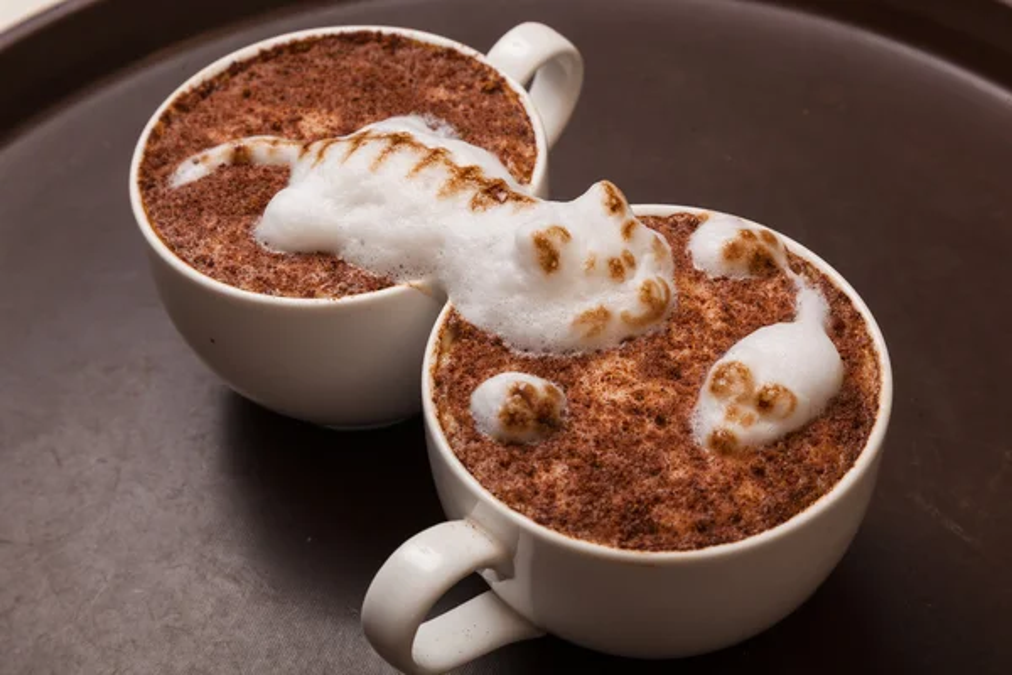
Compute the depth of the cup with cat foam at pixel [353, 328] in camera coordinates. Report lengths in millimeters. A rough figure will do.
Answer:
About 482 millimetres.
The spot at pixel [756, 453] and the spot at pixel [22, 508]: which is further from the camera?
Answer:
The spot at pixel [22, 508], I'd say.
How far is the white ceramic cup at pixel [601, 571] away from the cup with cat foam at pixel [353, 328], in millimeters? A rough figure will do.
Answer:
~96 millimetres
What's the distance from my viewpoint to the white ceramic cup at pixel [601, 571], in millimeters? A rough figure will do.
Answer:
Somewhere near 424 millimetres.
